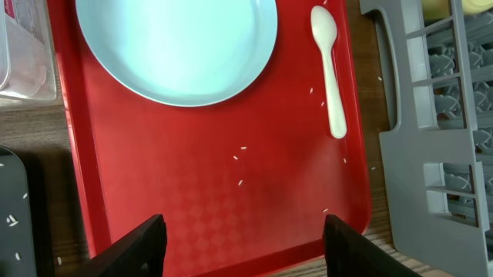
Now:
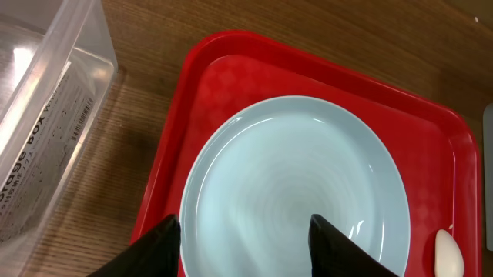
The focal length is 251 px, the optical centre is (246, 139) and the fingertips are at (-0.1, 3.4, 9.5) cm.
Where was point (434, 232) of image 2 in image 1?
[310, 9]
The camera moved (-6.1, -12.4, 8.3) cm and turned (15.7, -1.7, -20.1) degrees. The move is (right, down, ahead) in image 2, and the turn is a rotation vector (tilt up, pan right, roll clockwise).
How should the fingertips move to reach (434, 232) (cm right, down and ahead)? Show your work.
In image 1: (310, 9)
Lens distortion: small
Corrected for the turn = (310, 9) rotated by (-15.7, 1.7, 20.1) degrees = (339, 113)
Shift in y = 113 - 232 = -119 px
Pixels from centre = 113 - 139 = -26 px
Depth = (focal length · move down - pixels from centre · move ahead) / shift = (251 · (-12.4) - (-26) · 8.3) / (-119) = (-3112.4 - (-215.8)) / (-119) = -2896.6 / (-119) = 24.3 cm
Right of the camera ≈ 18.4 cm
Down from the camera ≈ 9.2 cm
From the fingertips = (right, down, depth) - fingertips = (18.4, 9.2, 24.3) - (-0.1, 3.4, 9.5) = (18.5, 5.8, 14.8) cm
Between the fingers? no
